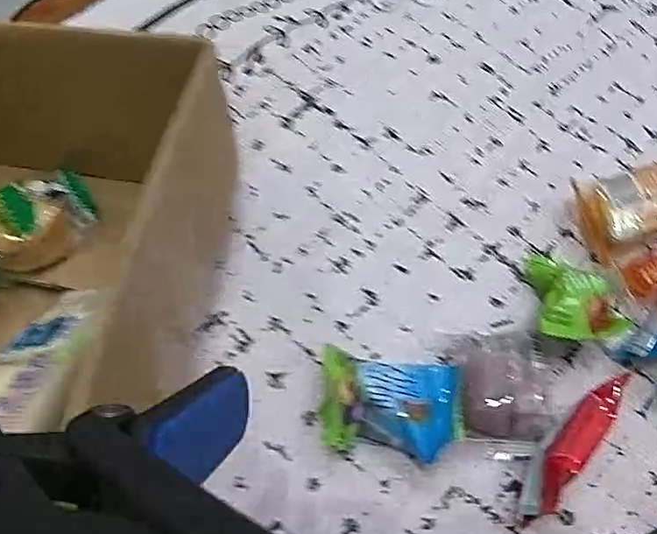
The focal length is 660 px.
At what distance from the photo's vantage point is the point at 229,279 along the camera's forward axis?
0.992 feet

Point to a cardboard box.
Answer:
(180, 175)

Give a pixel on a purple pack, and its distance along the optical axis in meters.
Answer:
(505, 395), 0.247 meters

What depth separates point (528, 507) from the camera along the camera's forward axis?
227 millimetres

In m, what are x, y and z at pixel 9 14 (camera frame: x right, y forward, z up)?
(-0.626, 1.062, 0.449)

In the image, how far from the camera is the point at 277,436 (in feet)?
0.86

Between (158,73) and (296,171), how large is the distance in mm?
96

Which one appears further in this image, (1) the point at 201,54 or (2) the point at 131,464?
(1) the point at 201,54

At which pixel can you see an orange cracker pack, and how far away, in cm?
(650, 201), 29.4 cm

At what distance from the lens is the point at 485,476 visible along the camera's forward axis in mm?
249

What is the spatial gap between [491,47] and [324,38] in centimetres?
10.5

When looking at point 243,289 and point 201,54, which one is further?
point 243,289

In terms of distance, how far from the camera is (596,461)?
0.25m

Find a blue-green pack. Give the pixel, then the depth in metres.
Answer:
(395, 408), 0.241 metres

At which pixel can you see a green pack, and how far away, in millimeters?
(571,303), 261 millimeters

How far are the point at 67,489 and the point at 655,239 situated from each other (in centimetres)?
29.8

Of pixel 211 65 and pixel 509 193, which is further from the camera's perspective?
pixel 509 193

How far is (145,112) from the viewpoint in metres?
0.28

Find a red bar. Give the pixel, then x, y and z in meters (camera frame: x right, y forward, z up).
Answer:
[575, 443], at (0.091, 0.228, -0.068)

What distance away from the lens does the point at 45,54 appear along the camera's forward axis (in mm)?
264

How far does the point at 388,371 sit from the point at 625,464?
110mm

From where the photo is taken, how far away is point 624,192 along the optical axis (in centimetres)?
29.6

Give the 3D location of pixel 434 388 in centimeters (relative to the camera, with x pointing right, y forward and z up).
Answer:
(4.1, 25.5, -4.9)
